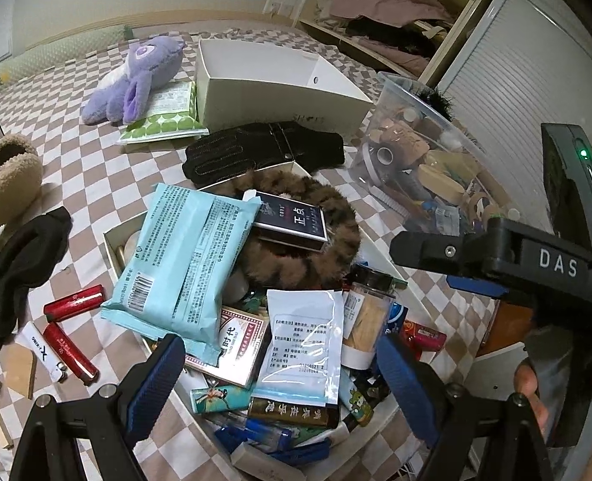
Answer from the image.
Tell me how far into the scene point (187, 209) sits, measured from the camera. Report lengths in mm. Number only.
202

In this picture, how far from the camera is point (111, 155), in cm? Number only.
31.9

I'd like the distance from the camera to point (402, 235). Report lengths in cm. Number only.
12.9

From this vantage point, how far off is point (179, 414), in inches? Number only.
7.1

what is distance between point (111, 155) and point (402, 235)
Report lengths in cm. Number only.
41.7

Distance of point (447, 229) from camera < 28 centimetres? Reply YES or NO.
NO

